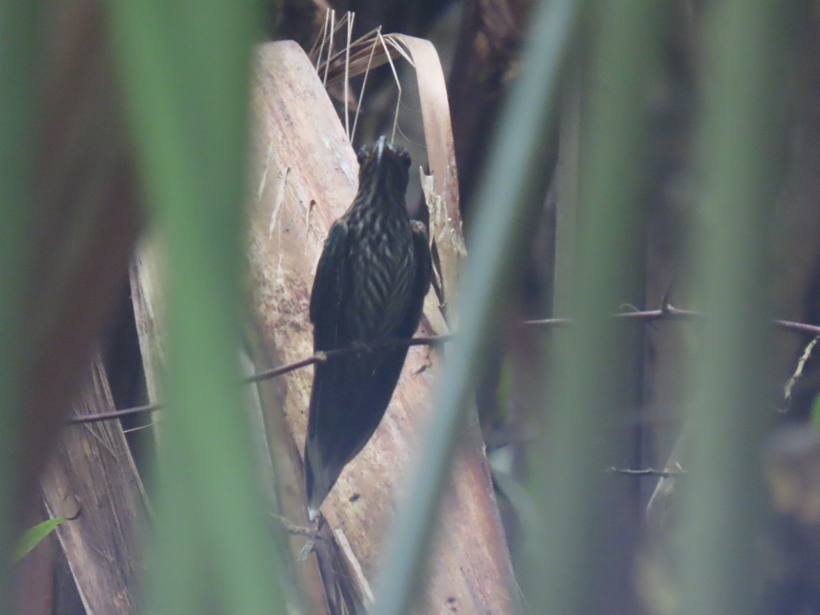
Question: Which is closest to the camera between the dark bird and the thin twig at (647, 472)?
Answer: the thin twig

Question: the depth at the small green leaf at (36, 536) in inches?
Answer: 13.5 inches

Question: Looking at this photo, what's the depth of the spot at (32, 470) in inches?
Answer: 7.2 inches

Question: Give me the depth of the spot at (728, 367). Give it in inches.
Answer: 6.9 inches

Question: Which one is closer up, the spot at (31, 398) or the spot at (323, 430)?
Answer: the spot at (31, 398)

